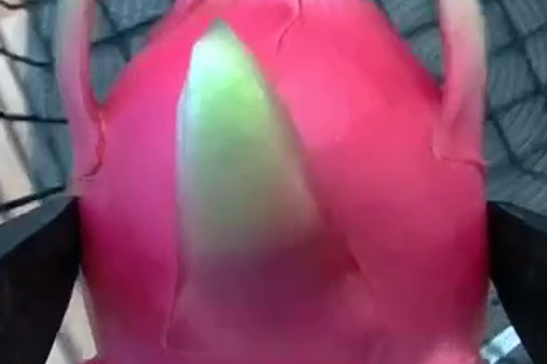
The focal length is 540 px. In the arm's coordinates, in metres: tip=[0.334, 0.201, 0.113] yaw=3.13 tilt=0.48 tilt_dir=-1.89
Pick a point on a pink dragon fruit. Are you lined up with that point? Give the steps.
Pink dragon fruit: at (275, 144)
Where the gripper would land: (294, 226)
Error right in the image ≈ -0.011 m
Error up in the image ≈ 0.013 m
Image right, in the arm's axes = (cos(yaw), sin(yaw)) = (cos(3.13), sin(3.13)) = (-1.000, 0.012)
Image up, in the arm's axes = (-sin(yaw), cos(yaw)) = (-0.012, -1.000)
Move = error right × image right + error up × image up = -0.011 × (-1.000, 0.012) + 0.013 × (-0.012, -1.000) = (0.011, -0.013) m
Target = tip + move = (0.334, 0.201) + (0.011, -0.013) = (0.345, 0.188) m
Length of the move = √(0.011² + (-0.013)²) = 0.017 m
Lined up (within 0.02 m)? 0.017 < 0.02, so yes
